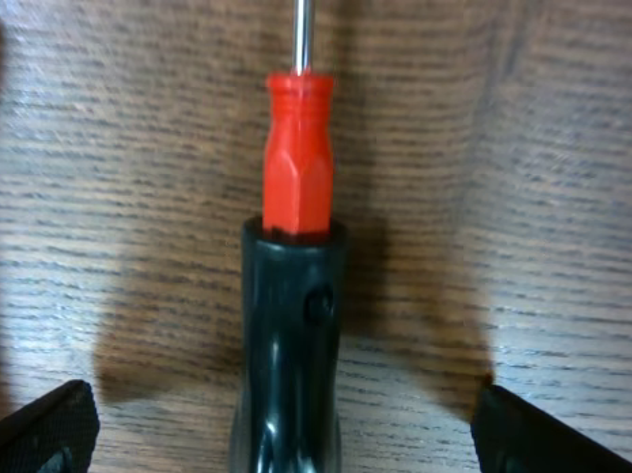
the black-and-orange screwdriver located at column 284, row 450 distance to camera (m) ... 0.078
